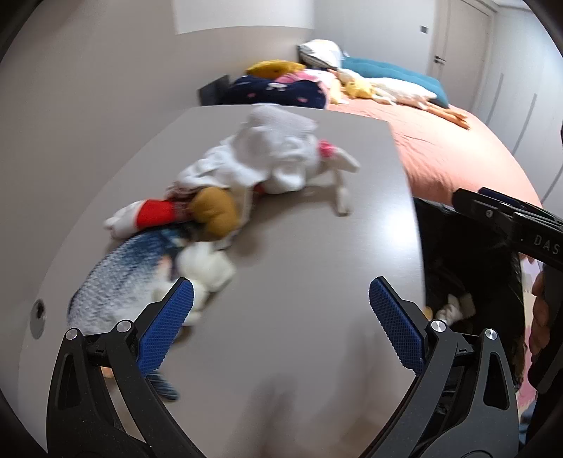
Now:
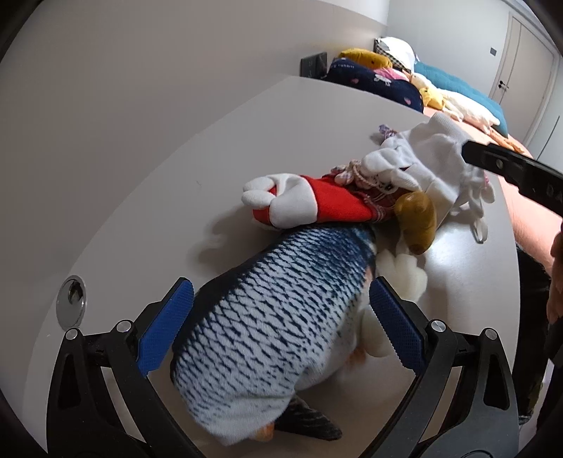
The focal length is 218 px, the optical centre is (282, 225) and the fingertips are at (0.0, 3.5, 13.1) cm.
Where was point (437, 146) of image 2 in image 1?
[248, 139]
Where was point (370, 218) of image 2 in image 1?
[173, 220]
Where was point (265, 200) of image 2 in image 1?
[110, 223]
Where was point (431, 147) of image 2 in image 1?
[246, 142]
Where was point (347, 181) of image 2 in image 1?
[170, 196]
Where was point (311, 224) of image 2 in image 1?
[136, 233]
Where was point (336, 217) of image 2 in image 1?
[148, 224]
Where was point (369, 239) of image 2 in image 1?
[179, 235]
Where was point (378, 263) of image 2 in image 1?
[183, 252]
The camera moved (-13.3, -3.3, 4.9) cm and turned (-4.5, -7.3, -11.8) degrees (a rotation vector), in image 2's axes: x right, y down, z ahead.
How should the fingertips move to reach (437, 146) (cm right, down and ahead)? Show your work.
Match in image 1: (248, 139)
Lens distortion: too large to triangulate
Depth ≈ 15.6 cm
Right of the camera ≈ 14.6 cm
Down from the camera ≈ -7.4 cm
Offset = (right, down, depth) − fingertips = (14.6, -7.4, 15.6) − (0.0, 3.5, 13.1) = (14.6, -10.9, 2.5) cm
Between the fingers? no
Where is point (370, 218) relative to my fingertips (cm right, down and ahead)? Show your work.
Match in image 1: (173, 220)
Lens distortion: too large to triangulate
Depth ≈ 14.5 cm
Right of the camera ≈ 6.2 cm
Down from the camera ≈ -0.5 cm
Offset = (right, down, depth) − fingertips = (6.2, -0.5, 14.5) − (0.0, 3.5, 13.1) = (6.2, -4.0, 1.4) cm
Between the fingers? no
